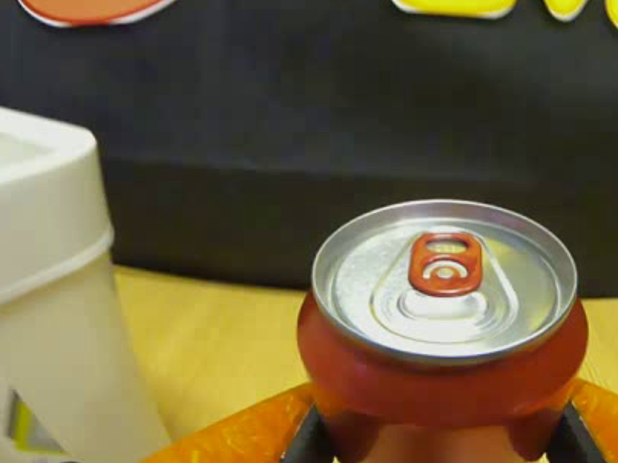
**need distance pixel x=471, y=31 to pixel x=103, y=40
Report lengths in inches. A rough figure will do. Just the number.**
14

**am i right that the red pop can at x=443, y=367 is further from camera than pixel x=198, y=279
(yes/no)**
No

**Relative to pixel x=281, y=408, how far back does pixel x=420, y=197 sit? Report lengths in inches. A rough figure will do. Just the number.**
13

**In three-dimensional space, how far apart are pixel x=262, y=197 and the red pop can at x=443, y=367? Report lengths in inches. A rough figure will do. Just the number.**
16

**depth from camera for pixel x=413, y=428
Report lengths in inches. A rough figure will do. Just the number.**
4

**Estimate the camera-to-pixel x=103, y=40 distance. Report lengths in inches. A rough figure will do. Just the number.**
18

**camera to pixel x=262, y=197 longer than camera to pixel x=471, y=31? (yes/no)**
Yes

